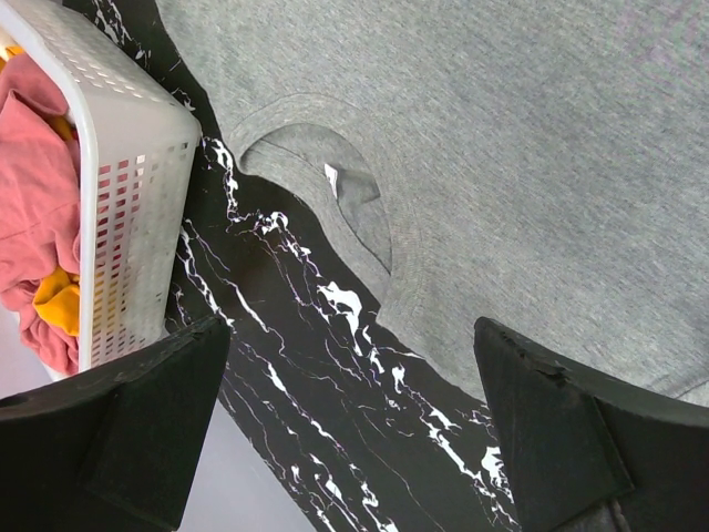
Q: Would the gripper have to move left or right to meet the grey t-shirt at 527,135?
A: Right, I think.
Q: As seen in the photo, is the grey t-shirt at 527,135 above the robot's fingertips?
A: Yes.
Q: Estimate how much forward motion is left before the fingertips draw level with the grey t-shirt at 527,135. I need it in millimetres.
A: About 93 millimetres.
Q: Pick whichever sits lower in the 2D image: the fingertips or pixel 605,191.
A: In the 2D image, the fingertips appear lower than pixel 605,191.
